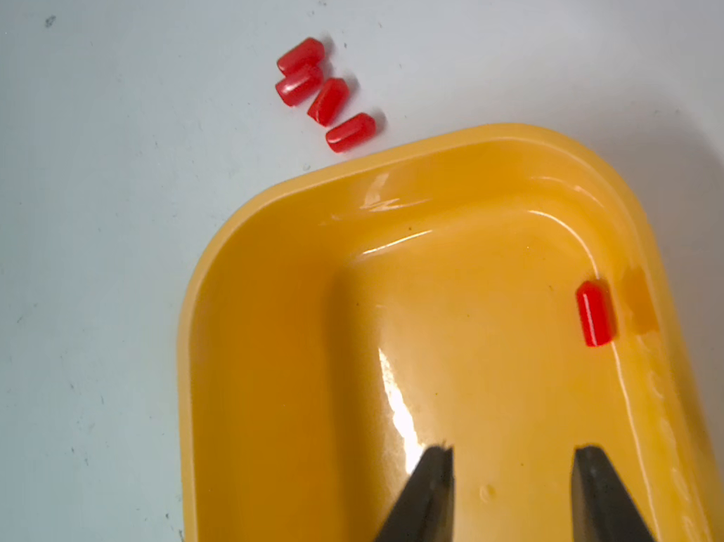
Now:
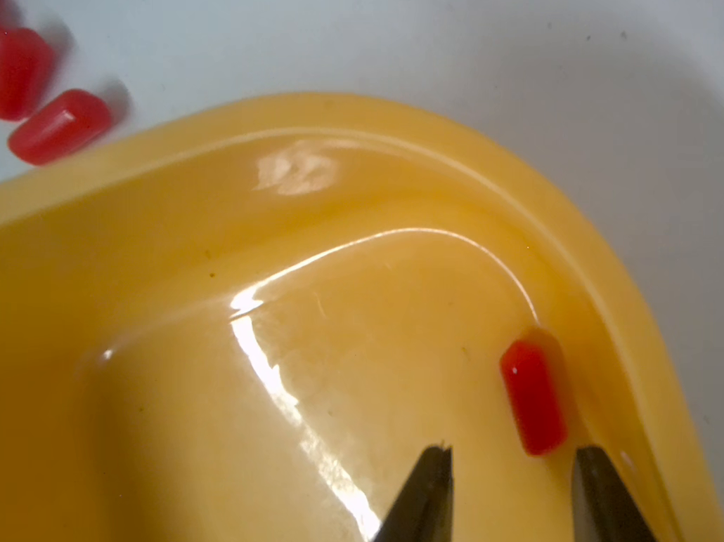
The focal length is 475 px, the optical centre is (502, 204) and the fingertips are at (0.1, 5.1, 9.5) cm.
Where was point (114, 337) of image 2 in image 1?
[352, 258]
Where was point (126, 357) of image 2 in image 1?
[355, 271]
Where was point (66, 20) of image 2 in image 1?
[357, 74]
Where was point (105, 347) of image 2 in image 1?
[346, 264]
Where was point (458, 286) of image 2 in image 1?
[550, 248]
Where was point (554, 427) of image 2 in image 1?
[603, 326]
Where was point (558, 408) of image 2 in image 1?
[606, 316]
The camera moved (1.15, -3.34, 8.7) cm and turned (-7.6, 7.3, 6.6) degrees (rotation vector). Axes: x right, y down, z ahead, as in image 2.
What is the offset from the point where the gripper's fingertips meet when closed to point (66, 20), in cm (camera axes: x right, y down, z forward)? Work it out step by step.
In image 1: (357, 74)
Lens distortion: small
With the camera's turn undone = (357, 74) rotated by (7.6, -7.3, -6.6) degrees = (260, 18)
Shift in x = 260 - 66 = 194 px
Pixels from centre = 260 - 502 = -242 px
Depth = (focal length * move right - pixels from centre * move ahead) / shift = (475 * 1.15 - (-242) * 8.7) / 194 = (546.25 - (-2105.4)) / 194 = 2651.65 / 194 = 13.7 cm
Right of the camera ~ -12.7 cm
Down from the camera ~ -5.0 cm
Offset = (right, down, depth) - fingertips = (-12.7, -5.0, 13.7) - (0.1, 5.1, 9.5) = (-12.8, -10.1, 4.2) cm
Would the fingertips close on that exact spot? no
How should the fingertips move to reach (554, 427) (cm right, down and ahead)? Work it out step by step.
In image 1: (603, 326)
Lens distortion: small
With the camera's turn undone = (603, 326) rotated by (7.6, -7.3, -6.6) degrees = (549, 251)
Shift in y = 251 - 427 = -176 px
Pixels from centre = 251 - 204 = 47 px
Depth = (focal length * move down - pixels from centre * move ahead) / shift = (475 * (-3.34) - 47 * 8.7) / (-176) = (-1586.5 - 408.9) / (-176) = -1995.4 / (-176) = 11.3 cm
Right of the camera ~ 1.3 cm
Down from the camera ~ 5.0 cm
Offset = (right, down, depth) - fingertips = (1.3, 5.0, 11.3) - (0.1, 5.1, 9.5) = (1.2, -0.1, 1.8) cm
Would the fingertips close on that exact spot? no
